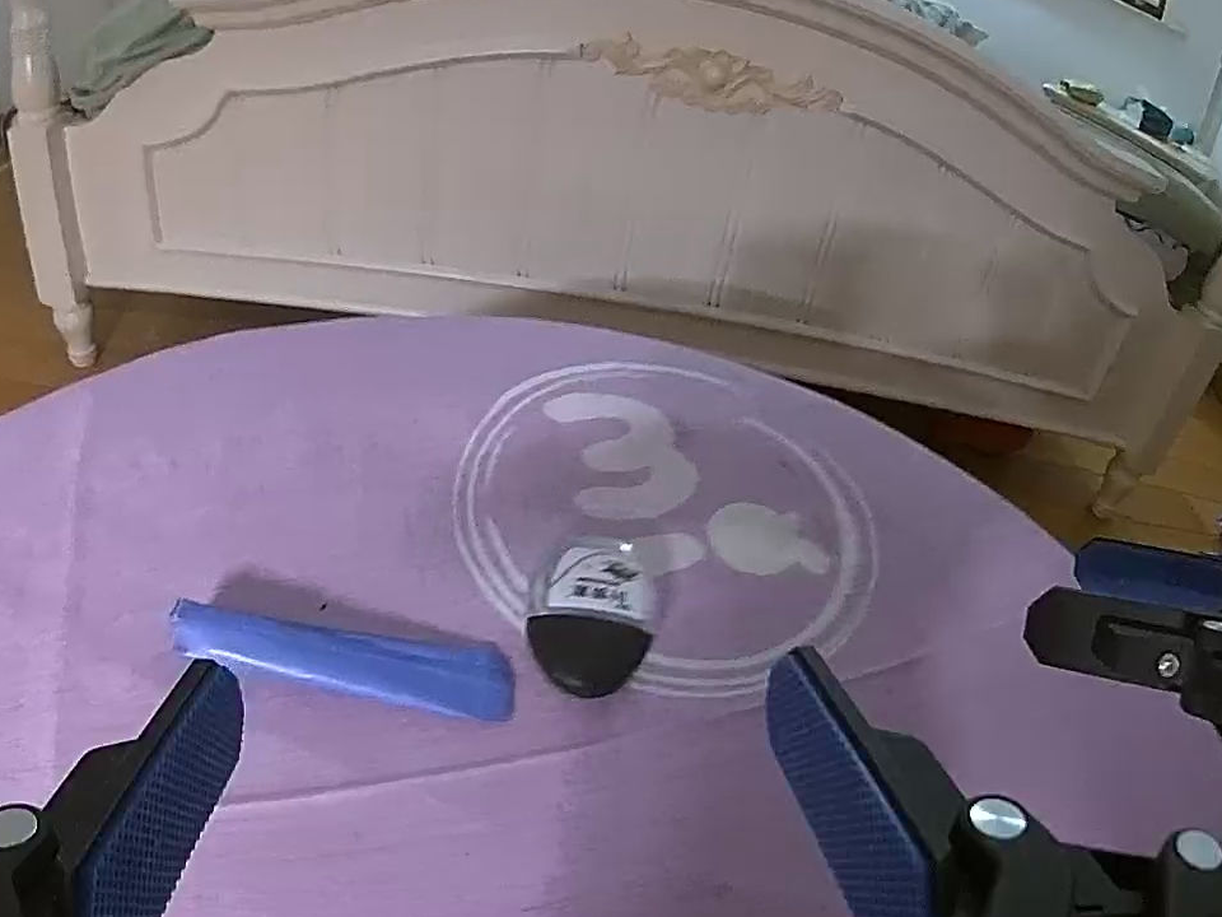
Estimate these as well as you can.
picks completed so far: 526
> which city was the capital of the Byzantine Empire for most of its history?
Constantinople
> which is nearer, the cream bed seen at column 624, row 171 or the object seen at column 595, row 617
The object seen at column 595, row 617 is closest.
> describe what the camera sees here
A gripper is over a purple-covered surface holding a blue strip-like item and a small black-capped container, with a cream bed behind.
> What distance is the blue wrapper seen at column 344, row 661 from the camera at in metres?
The camera is 0.205 meters from the blue wrapper seen at column 344, row 661.
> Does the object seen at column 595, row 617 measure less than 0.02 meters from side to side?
no
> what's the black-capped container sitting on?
It's on the purple surface, partly over the white printed circle.
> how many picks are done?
526 picks
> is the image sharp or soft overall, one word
Soft
